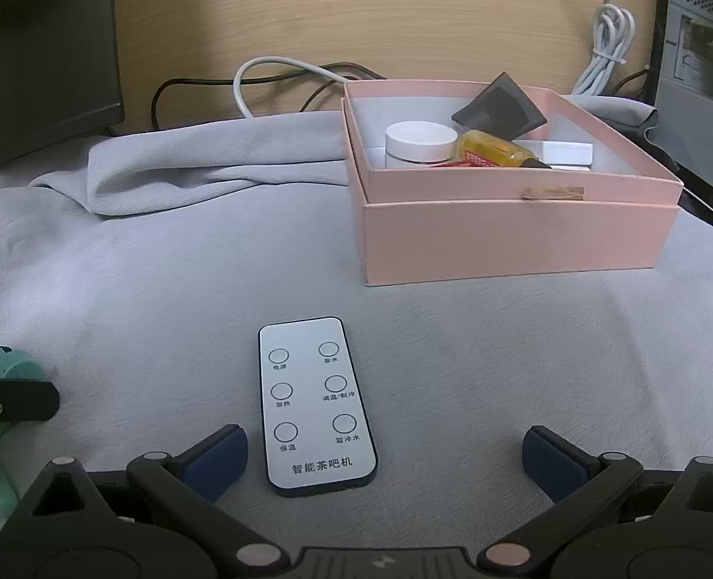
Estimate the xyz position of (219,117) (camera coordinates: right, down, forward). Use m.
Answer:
(-0.161, -0.202, 0.444)

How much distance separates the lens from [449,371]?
0.179 metres

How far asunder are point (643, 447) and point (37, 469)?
26.8 cm

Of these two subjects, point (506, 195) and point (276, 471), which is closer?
point (276, 471)

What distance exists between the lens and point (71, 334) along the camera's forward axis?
0.681 feet

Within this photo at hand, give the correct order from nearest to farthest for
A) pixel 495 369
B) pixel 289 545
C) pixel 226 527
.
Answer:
pixel 226 527 < pixel 289 545 < pixel 495 369

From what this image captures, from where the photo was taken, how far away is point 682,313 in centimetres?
19.9

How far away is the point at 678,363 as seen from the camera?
0.169 m

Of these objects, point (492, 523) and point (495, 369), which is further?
point (495, 369)

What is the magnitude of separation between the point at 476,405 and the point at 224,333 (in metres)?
0.126

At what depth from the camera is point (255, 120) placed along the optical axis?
0.342m

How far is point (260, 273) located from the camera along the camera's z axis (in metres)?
0.244

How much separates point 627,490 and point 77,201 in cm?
41.8

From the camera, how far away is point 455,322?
205 mm

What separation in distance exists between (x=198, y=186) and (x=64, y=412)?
0.227 m

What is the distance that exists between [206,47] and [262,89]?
3.34 inches

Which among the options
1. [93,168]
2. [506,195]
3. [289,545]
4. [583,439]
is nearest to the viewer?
[289,545]

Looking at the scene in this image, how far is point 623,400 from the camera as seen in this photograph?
0.513 feet

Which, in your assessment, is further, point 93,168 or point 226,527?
point 93,168

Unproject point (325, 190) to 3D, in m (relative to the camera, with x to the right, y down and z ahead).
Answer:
(-0.025, -0.079, 0.329)

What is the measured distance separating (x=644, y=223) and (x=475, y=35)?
1.041ft

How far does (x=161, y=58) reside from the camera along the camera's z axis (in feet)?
1.288

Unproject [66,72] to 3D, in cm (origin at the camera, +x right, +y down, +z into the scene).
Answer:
(-25.0, -19.3, 26.2)
